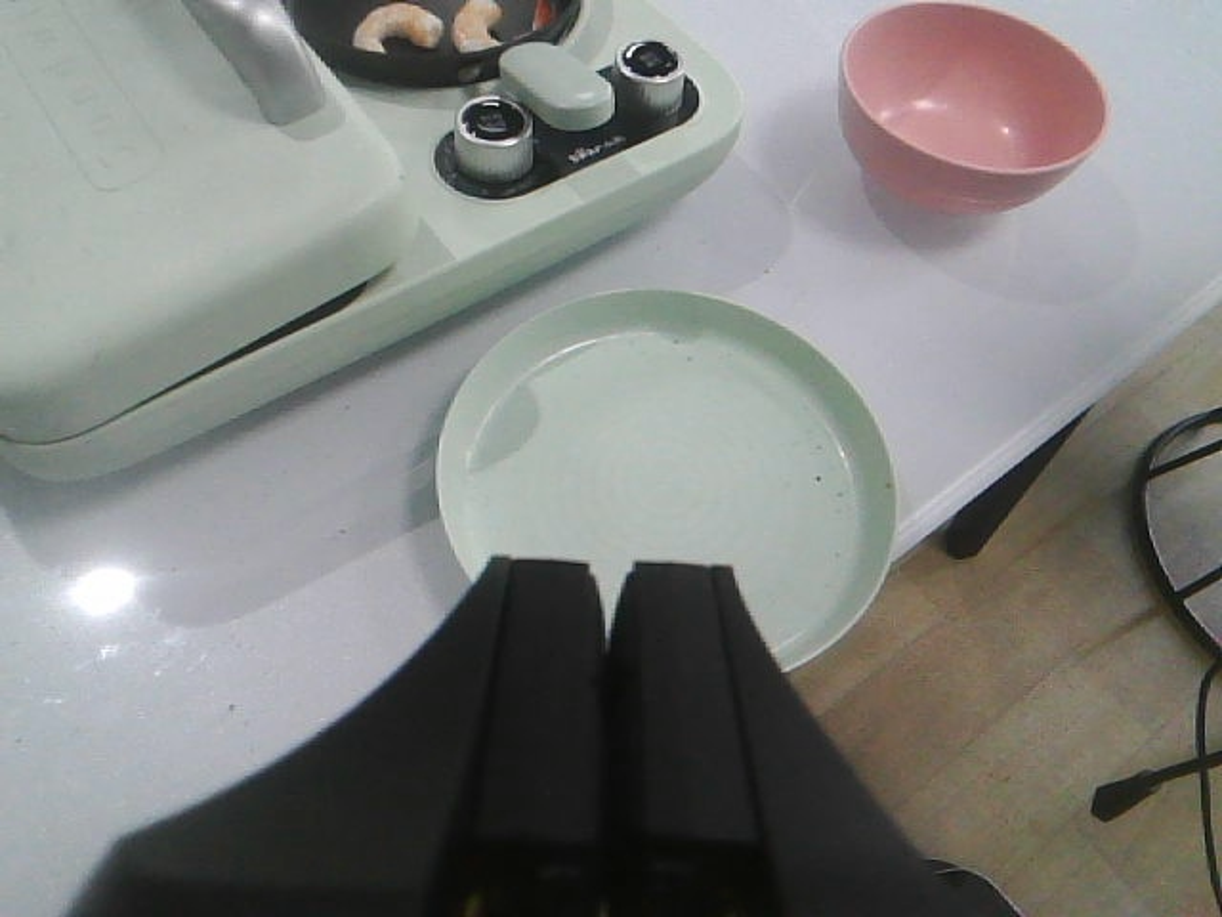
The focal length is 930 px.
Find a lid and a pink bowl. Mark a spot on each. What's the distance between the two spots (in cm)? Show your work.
Lid: pixel (176, 224), depth ≈ 31.9 cm
Pink bowl: pixel (969, 109), depth ≈ 51.9 cm
Gap across the image ≈ 35.9 cm
Depth gap = 51.9 - 31.9 = 20.0 cm
Total distance = √(gap across the image² + depth gap²) = √(35.9² + 20.0²) = 41.1 cm
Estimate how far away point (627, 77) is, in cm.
42.1
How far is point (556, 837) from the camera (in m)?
0.07
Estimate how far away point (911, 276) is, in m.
0.48
